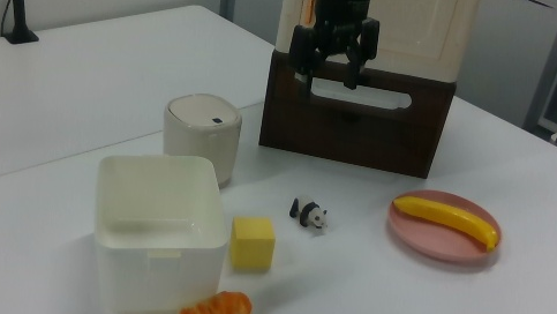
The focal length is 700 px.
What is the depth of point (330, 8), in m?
0.959
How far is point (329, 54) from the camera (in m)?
0.994
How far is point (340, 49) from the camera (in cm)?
100.9
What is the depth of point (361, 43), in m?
1.054
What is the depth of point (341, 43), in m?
1.005
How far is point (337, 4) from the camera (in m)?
0.952
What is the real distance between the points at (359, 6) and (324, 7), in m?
0.046
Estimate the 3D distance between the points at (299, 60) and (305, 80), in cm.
3.8
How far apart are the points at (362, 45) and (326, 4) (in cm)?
12.5
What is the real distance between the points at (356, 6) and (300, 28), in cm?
8.1
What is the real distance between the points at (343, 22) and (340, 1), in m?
0.029
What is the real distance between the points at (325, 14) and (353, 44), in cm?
7.2
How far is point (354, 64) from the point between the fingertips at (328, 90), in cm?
5.7
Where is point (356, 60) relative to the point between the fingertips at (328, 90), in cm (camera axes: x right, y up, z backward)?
4.2, 4.4, 0.7
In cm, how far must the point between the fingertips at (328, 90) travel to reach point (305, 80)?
6.1
